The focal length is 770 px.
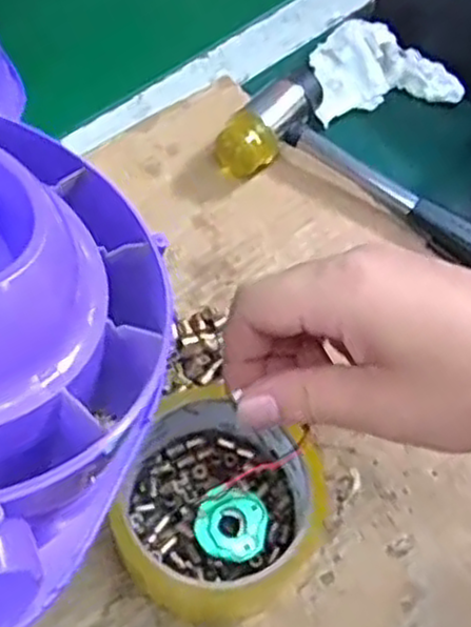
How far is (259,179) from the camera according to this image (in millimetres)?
467

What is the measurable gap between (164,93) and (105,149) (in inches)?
2.69

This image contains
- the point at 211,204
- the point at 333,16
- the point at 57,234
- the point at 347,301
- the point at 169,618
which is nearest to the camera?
the point at 57,234

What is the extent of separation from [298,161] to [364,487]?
203 mm

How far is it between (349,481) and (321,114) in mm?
253

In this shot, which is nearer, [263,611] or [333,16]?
[263,611]

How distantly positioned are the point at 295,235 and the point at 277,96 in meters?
0.090

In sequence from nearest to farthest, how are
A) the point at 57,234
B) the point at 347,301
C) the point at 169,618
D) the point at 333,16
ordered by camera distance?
the point at 57,234
the point at 347,301
the point at 169,618
the point at 333,16

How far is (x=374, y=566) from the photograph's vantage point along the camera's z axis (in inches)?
13.97

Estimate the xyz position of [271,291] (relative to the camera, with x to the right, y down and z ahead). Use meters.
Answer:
(0.013, -0.008, 0.281)

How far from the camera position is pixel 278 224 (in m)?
0.450

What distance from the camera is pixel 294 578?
1.151 feet

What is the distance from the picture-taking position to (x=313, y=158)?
466 millimetres

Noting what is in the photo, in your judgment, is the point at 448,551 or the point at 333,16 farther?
the point at 333,16

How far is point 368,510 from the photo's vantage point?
1.203ft

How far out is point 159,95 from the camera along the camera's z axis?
50.3 cm

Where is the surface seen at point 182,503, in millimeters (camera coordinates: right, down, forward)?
(-25, 87, 357)

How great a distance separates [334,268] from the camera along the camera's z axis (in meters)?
0.277

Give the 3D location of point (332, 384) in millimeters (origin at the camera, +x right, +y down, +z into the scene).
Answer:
(36, 26, 288)

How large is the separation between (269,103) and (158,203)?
92 mm

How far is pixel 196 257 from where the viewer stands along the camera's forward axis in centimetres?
43.3

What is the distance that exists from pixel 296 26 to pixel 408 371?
36.4cm

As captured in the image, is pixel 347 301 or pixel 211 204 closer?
pixel 347 301
